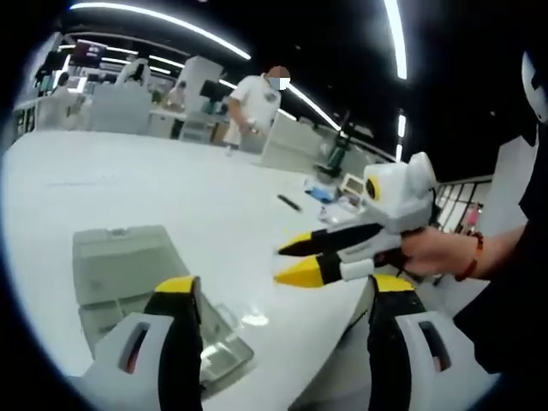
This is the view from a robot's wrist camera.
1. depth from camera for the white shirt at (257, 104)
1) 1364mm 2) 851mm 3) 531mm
1
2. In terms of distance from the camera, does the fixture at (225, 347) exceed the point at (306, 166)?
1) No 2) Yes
1
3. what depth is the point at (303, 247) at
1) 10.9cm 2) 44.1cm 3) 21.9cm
3
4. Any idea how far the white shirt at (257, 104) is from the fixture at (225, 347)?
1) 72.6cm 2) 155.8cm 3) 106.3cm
2
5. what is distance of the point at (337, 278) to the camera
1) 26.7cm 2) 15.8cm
2
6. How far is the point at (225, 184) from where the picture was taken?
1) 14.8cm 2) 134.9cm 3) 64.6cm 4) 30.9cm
3
